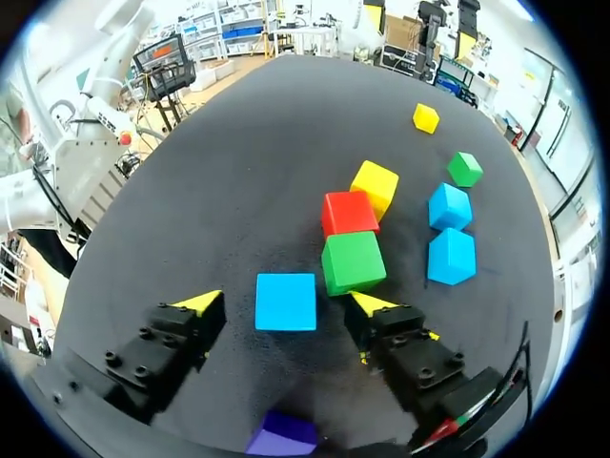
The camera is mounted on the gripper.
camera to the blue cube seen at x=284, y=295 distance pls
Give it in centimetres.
9.8 cm
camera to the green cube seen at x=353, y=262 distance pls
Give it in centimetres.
10.5 cm
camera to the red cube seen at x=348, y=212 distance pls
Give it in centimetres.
12.2 cm
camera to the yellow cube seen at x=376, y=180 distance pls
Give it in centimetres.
13.4 cm
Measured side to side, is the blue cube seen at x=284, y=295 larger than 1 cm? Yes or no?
yes
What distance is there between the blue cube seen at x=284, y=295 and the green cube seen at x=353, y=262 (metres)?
0.041 m
